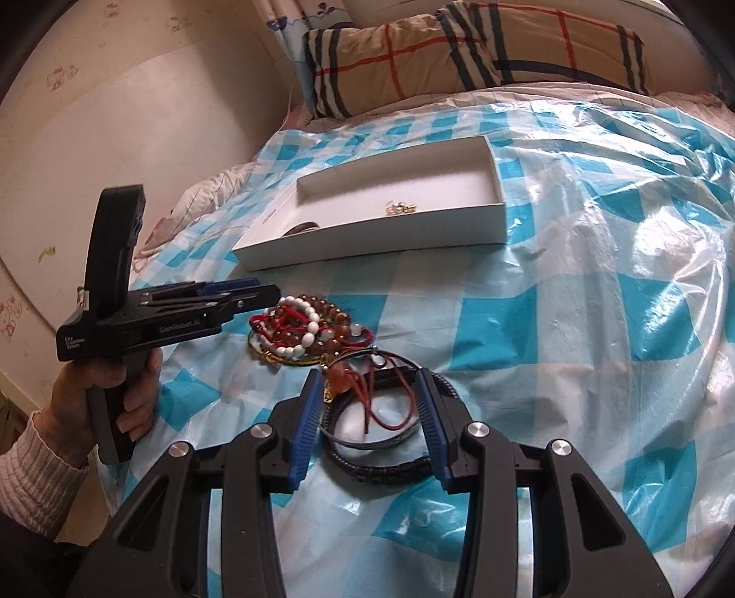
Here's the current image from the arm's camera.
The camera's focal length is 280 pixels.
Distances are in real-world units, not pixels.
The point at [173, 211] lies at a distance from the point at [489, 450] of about seventy-eight centimetres.
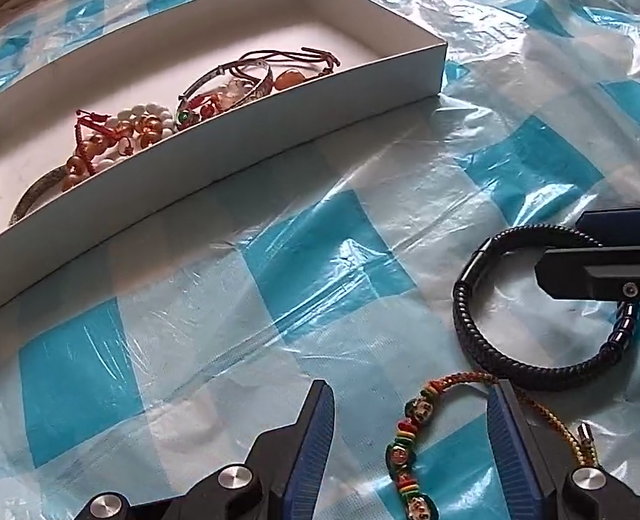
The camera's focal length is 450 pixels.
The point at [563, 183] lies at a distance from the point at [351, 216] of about ten centimetres.
